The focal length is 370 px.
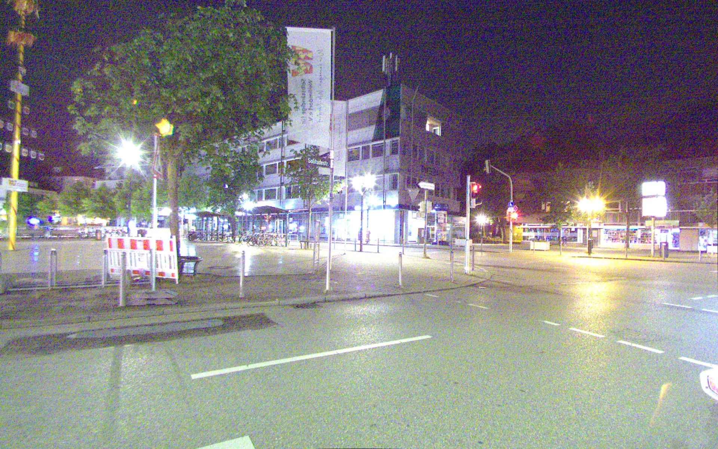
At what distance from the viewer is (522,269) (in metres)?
14.5

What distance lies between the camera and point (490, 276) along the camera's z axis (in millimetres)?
11942

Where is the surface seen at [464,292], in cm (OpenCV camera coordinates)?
(248, 150, 888)

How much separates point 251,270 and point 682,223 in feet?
167

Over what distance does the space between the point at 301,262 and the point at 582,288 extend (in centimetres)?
899

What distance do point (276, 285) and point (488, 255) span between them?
1589 centimetres

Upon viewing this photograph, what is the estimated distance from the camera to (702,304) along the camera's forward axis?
7.64 m

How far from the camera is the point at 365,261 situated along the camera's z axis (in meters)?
14.8

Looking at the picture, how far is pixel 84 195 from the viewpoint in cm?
6452

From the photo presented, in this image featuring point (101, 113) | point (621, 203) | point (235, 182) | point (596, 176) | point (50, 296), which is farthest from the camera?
point (621, 203)

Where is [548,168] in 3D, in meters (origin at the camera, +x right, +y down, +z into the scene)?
(26.31, -7.93, 51.80)

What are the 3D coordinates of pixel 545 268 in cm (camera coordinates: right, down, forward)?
(748, 163, 1496)

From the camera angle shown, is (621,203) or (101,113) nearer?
(101,113)

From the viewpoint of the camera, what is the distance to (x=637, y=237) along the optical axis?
45.9 metres

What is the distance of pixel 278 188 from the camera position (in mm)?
53014

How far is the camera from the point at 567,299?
7951 mm

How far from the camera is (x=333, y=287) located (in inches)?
336

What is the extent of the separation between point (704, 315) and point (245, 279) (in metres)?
9.50

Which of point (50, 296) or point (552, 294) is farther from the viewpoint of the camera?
point (552, 294)

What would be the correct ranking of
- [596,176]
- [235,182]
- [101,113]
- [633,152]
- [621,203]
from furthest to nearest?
[621,203]
[596,176]
[633,152]
[235,182]
[101,113]

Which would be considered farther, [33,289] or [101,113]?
[101,113]

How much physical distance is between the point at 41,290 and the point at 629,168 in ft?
161

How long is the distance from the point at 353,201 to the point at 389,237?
5765 mm
